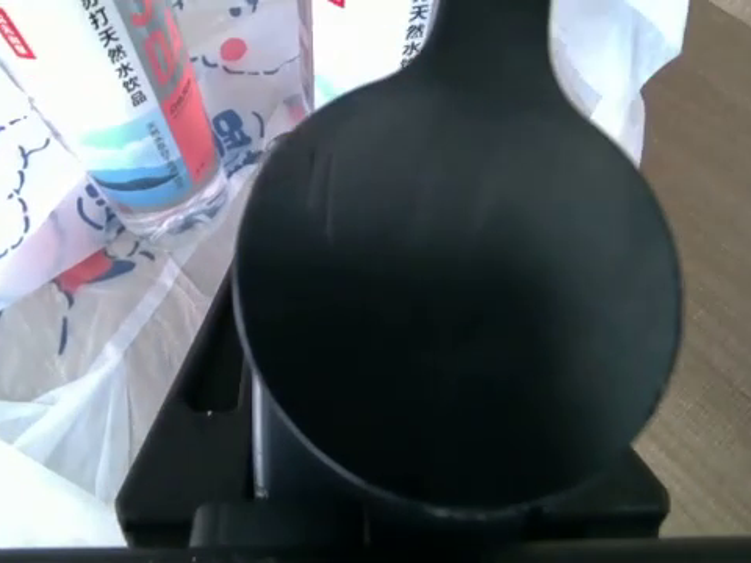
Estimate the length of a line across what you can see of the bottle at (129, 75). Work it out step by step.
Physical span ~ 5.6 cm
Opposite edges: (54, 133), (181, 36)
Span in pixels = sqrt((181 - 54)**2 + (133 - 36)**2) = 160 px
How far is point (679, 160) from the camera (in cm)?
26.0
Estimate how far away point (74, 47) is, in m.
0.142
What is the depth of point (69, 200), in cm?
25.2
